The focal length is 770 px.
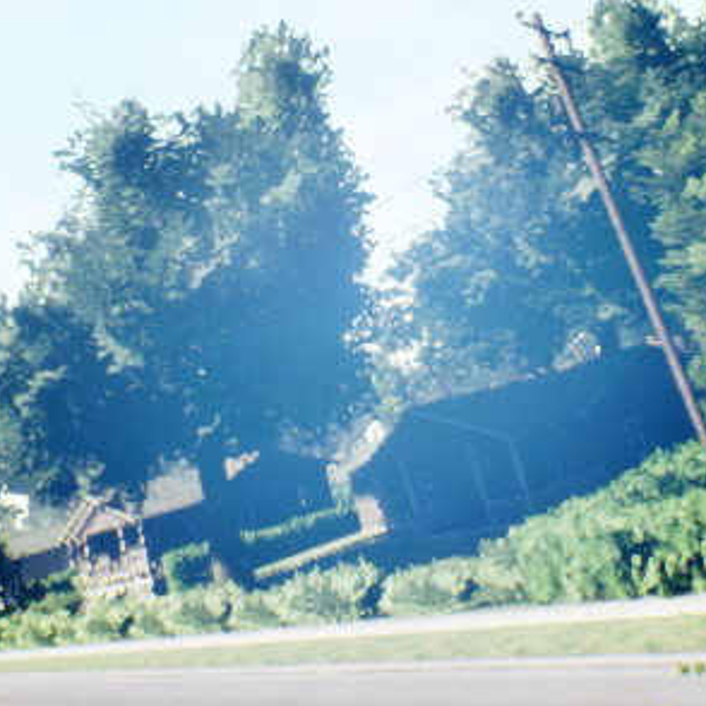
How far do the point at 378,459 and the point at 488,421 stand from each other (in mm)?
8300

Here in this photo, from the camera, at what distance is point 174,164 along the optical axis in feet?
106

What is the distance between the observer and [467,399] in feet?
123

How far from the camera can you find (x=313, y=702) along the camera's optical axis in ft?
55.3

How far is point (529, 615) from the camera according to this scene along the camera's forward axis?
18162 mm

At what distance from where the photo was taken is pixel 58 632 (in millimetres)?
38087

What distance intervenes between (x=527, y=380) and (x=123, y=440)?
65.9 ft

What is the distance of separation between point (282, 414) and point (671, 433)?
18.7 m

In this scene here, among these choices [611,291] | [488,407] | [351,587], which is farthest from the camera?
[611,291]

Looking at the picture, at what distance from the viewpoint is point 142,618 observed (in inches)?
1271

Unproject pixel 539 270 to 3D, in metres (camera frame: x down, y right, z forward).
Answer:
(-5.34, 11.44, 47.52)

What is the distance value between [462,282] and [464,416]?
15.7 metres

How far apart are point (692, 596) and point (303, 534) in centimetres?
3710

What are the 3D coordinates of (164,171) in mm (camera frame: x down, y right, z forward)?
(-7875, -8149, 32074)

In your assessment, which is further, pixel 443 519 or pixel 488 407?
pixel 443 519

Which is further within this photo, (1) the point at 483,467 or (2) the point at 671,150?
(1) the point at 483,467

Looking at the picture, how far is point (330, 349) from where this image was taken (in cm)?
2986

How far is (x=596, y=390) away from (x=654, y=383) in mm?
4870

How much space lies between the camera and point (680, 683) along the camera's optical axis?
1230 cm

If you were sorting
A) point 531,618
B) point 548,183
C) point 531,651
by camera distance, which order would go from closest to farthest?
point 531,651, point 531,618, point 548,183

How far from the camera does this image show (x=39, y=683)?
1152 inches

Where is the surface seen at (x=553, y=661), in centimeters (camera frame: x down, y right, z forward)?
(520, 347, 1472)

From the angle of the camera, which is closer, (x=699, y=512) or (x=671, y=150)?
(x=699, y=512)
